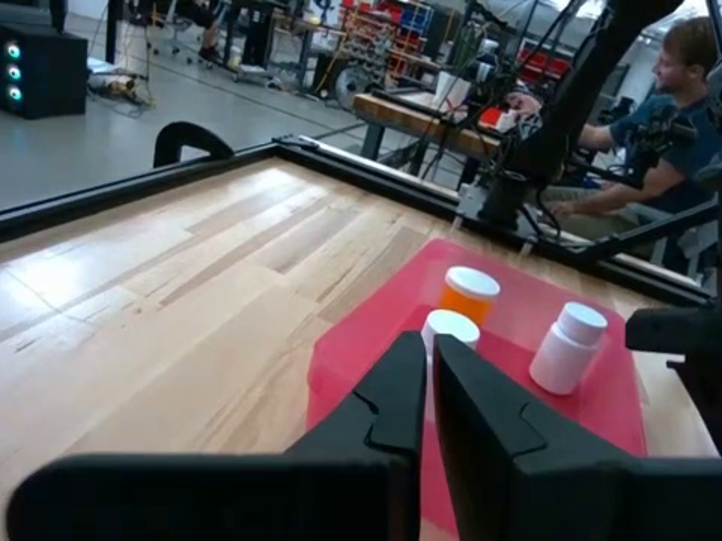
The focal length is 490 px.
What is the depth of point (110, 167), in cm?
253.2
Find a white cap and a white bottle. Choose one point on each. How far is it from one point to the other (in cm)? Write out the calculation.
White cap: at (467, 280), depth ≈ 39.4 cm
White bottle: at (567, 352), depth ≈ 38.8 cm
Gap across the image ≈ 9.9 cm
Depth gap = 39.4 - 38.8 = 0.6 cm
Distance = sqrt(gap across the image^2 + depth gap^2) = sqrt(9.9^2 + 0.6^2) = 9.9 cm
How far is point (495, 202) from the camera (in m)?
0.709
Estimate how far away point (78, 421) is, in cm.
26.1
